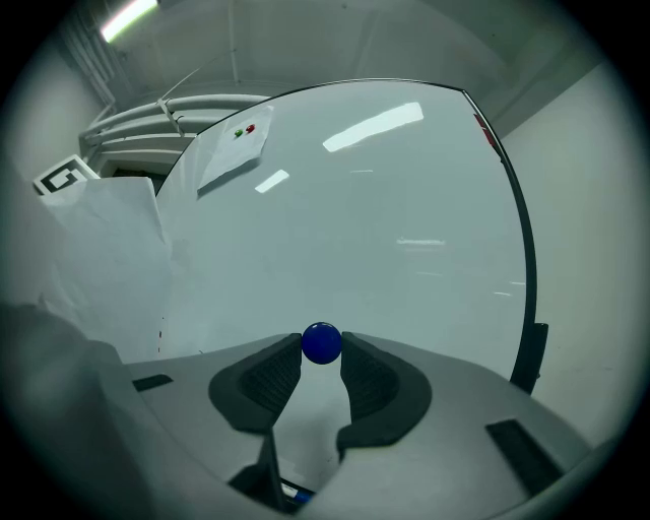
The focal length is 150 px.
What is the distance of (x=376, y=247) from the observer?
6.14 inches

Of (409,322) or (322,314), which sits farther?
(322,314)

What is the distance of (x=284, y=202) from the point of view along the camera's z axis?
208 mm

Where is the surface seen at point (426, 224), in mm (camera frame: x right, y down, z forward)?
(110, -36, 149)

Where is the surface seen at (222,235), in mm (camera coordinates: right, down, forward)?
(-171, -38, 228)

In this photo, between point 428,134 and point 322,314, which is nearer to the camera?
point 322,314

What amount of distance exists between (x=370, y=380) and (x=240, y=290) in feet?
0.602

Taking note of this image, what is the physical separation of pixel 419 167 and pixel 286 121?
1.051 ft

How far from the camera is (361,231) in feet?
0.544

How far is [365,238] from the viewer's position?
0.532ft

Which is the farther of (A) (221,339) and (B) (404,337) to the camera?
(A) (221,339)

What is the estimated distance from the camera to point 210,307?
0.195 metres

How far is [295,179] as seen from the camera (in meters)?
0.217

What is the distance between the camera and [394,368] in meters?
0.057

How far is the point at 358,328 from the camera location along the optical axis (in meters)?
0.139

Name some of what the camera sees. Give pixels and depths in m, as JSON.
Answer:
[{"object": "blue magnet", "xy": [322, 342], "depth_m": 0.095}]

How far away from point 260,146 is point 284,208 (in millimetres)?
193

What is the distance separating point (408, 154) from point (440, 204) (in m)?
0.090
